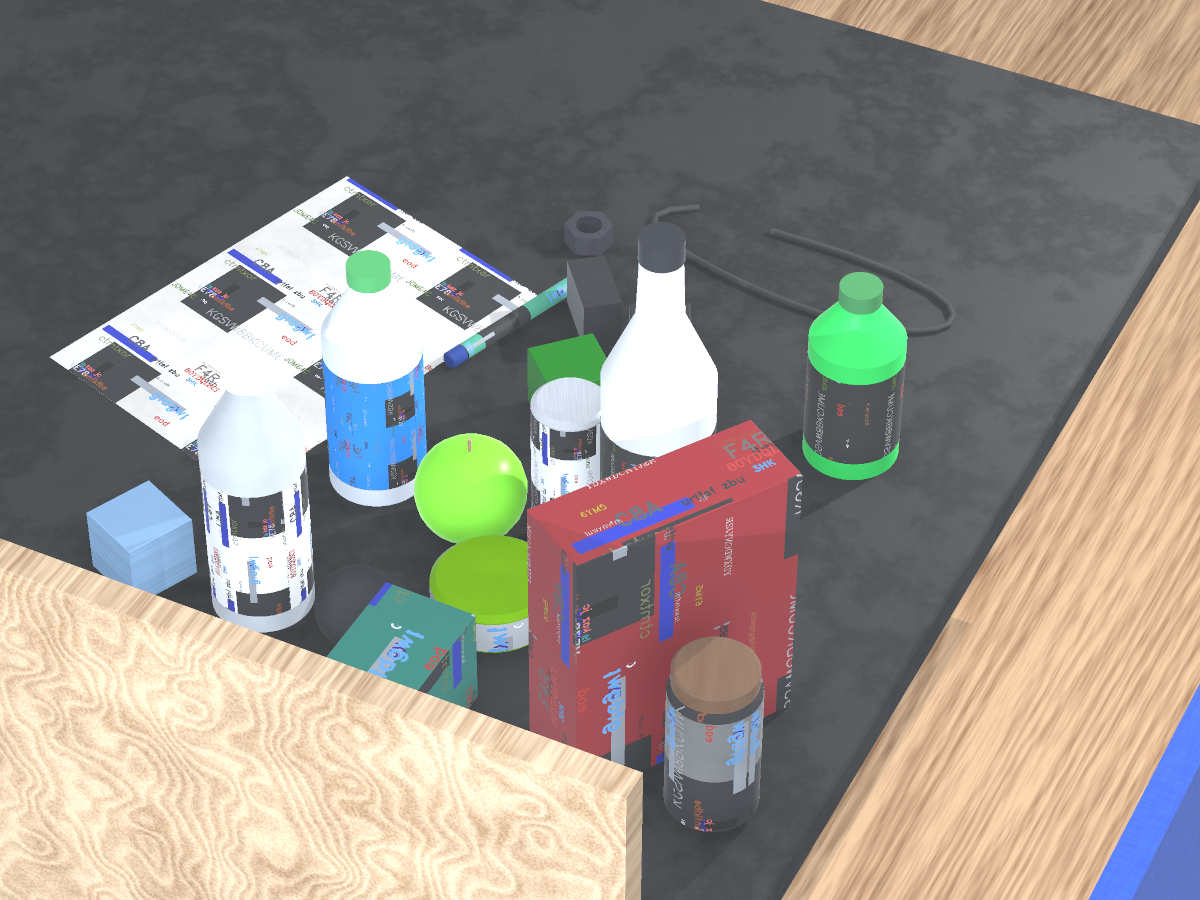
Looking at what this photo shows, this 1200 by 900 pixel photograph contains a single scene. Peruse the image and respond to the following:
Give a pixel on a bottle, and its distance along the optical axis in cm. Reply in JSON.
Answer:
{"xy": [854, 383], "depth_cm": 248.2}

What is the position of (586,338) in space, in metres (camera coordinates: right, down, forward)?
(-0.010, -0.079, 2.579)

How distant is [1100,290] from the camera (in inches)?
106.23

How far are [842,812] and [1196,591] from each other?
43.7 centimetres

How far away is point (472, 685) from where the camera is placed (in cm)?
236.9

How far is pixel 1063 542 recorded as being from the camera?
338.8 cm

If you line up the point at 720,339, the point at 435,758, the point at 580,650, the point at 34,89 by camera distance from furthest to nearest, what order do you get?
the point at 34,89, the point at 720,339, the point at 580,650, the point at 435,758

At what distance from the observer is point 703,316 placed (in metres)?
2.674

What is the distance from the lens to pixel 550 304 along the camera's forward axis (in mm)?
2673

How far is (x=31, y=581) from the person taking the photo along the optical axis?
2.010 meters

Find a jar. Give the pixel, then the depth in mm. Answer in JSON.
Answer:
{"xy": [713, 734], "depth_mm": 2230}

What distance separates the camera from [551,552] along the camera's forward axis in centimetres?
220.6

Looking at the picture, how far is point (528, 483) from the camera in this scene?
2539 mm

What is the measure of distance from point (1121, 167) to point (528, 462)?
0.568 metres

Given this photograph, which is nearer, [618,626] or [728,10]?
[618,626]

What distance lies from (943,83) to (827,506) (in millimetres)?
507

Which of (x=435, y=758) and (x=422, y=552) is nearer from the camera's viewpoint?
(x=435, y=758)

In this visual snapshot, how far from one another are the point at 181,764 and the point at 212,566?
0.374 metres

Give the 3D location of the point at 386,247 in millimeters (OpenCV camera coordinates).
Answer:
(-161, -153, 2732)
